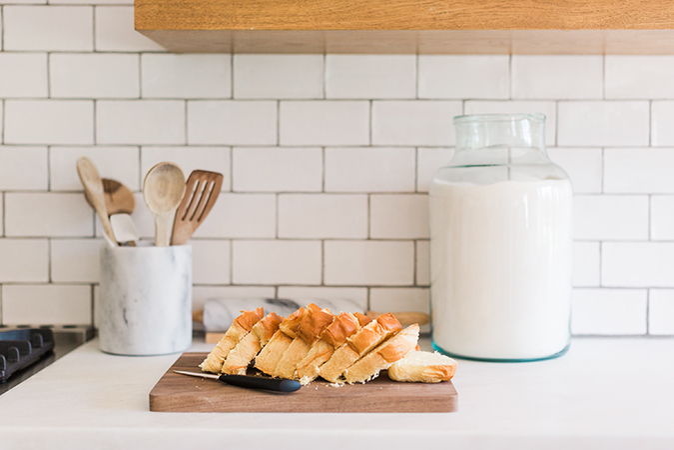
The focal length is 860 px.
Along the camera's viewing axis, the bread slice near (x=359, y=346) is 1095mm out.
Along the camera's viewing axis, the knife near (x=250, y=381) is 1078mm out.
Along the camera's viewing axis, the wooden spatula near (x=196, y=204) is 1353mm out.
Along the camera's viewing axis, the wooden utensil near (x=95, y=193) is 1358mm out.
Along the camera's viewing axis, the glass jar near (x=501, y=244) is 1235mm out.
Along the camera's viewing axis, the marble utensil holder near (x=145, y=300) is 1286mm out.
